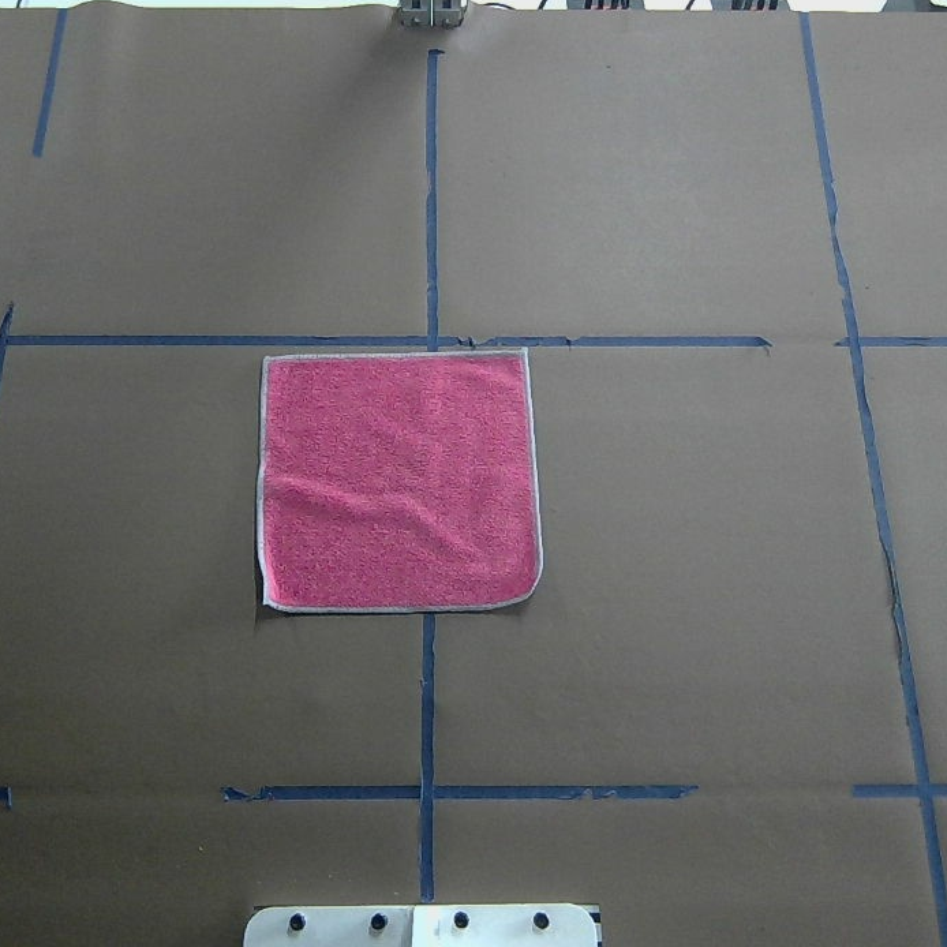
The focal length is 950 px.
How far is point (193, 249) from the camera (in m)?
0.931
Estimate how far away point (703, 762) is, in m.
0.766
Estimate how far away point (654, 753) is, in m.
0.767
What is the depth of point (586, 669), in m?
0.791
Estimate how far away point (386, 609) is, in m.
0.806
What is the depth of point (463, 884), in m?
0.733
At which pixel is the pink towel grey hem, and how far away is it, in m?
(389, 482), 0.846 m
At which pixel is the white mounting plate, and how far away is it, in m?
(506, 925), 0.710 m
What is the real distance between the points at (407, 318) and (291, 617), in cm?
29.8
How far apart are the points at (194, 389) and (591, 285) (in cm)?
39.0
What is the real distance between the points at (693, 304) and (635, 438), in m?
0.152
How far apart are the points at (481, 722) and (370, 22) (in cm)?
73.6
